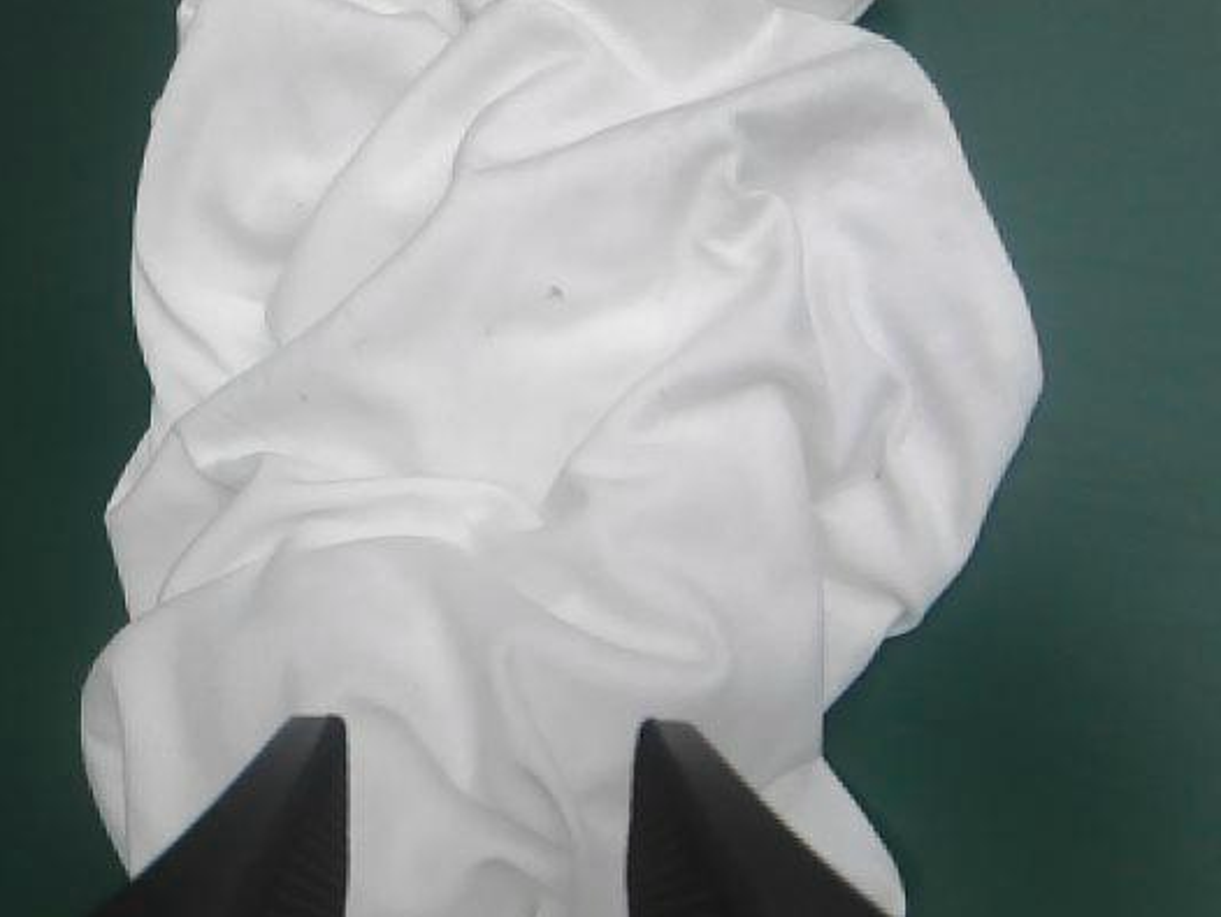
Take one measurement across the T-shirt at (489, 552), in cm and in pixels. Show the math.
Real size ≈ 21.2 cm
Edge pixels: (114, 552), (969, 552)
Size in the image = 969 - 114 = 855 px
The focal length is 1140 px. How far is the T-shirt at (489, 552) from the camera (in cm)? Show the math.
Distance from the camera = focal length · real size / size in the image = 1140 · 21.2 / 855 = 28.3 cm
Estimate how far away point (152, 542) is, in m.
0.30
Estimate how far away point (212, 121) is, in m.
0.31
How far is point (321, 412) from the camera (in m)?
0.27
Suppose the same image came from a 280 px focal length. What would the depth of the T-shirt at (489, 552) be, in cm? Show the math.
Distance from the camera = focal length · real size / size in the image = 280 · 21.2 / 855 = 6.9 cm
